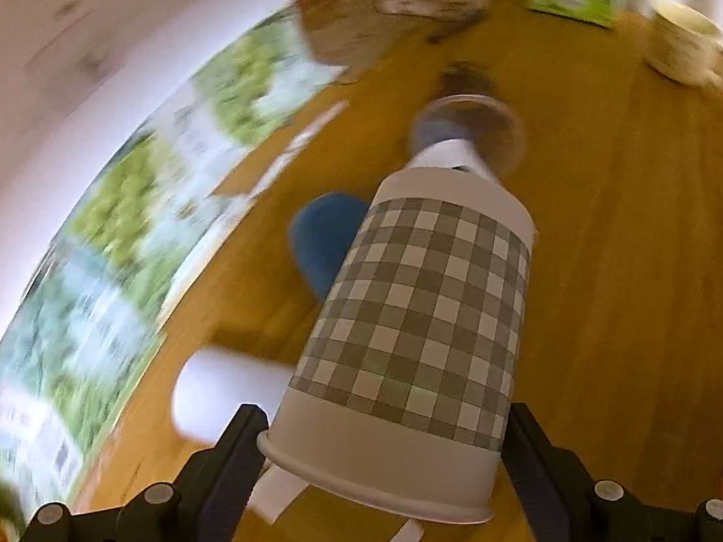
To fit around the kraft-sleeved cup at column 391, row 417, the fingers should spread 50 millimeters.
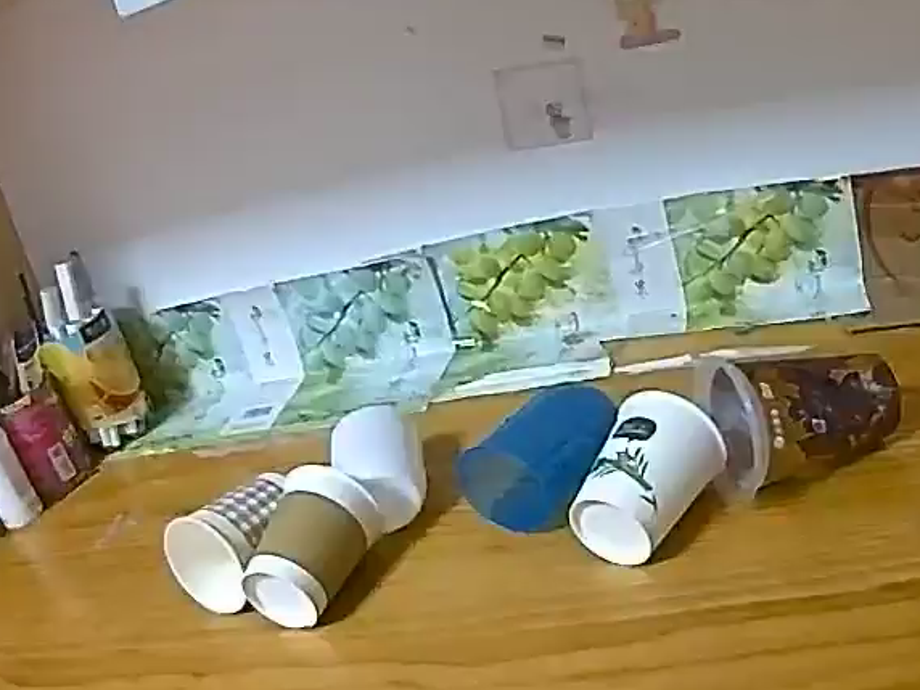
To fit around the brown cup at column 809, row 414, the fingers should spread 69 millimeters.
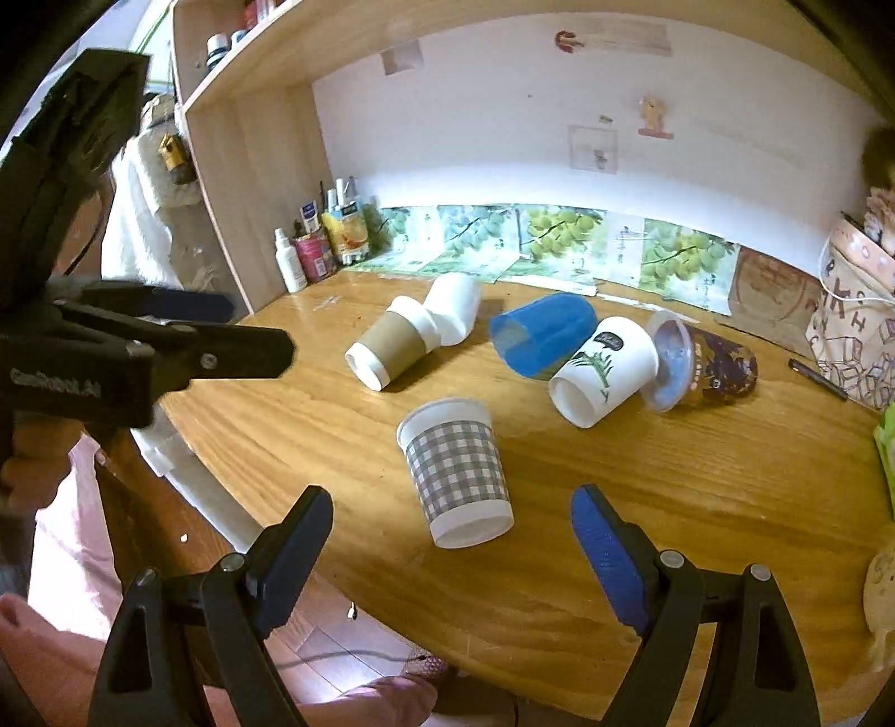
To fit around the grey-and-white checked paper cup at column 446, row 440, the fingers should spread 56 millimeters.
